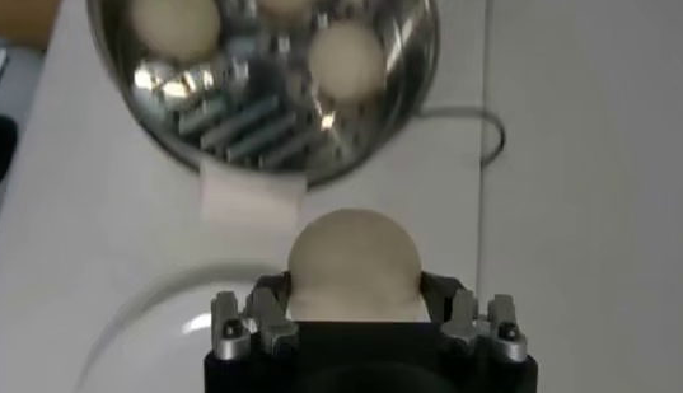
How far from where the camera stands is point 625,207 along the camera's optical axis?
0.67m

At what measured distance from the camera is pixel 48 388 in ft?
1.44

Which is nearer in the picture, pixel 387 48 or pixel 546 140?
pixel 387 48

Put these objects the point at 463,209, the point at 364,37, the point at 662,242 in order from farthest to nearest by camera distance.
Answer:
1. the point at 662,242
2. the point at 463,209
3. the point at 364,37

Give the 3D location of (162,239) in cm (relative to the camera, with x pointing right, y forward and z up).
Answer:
(-21.2, 49.0, -5.1)

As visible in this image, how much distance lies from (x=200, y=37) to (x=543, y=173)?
1.719 feet

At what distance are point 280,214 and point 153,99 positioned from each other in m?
0.16

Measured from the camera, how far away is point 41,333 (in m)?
0.45

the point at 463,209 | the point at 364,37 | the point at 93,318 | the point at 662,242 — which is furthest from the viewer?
the point at 662,242

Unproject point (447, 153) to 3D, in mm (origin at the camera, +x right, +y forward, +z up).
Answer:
(152, 603, 63)

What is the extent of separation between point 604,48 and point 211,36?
26.47 inches

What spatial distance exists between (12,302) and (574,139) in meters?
0.79

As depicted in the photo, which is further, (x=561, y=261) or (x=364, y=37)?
(x=561, y=261)

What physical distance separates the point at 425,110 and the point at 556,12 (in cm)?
31.6

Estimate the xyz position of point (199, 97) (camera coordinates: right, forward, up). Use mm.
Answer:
(-135, 388, 94)

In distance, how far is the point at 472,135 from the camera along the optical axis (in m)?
0.62

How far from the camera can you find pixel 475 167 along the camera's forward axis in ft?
2.00

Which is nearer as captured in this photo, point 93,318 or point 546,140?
point 93,318

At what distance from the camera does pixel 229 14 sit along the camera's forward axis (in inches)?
15.91

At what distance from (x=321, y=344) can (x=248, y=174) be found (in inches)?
7.91

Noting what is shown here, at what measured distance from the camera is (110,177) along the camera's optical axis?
487mm

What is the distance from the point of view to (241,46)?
1.321 feet

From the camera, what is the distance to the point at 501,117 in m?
0.64
